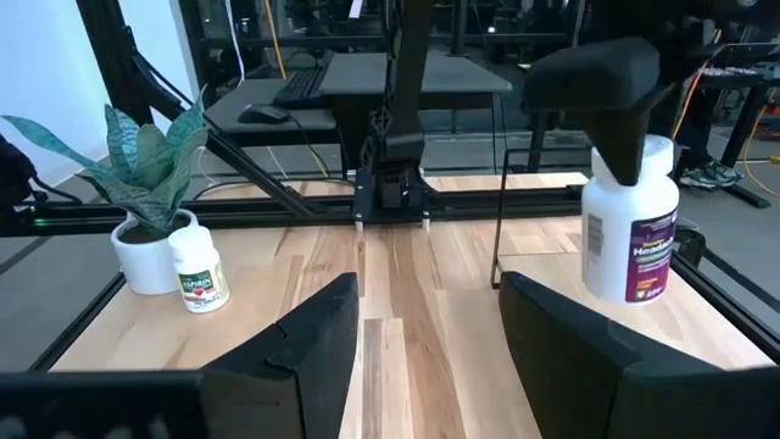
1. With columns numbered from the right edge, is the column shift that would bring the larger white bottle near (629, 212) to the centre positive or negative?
Positive
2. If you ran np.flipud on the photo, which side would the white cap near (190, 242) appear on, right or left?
Left
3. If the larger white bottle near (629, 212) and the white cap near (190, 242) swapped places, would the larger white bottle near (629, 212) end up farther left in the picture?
Yes
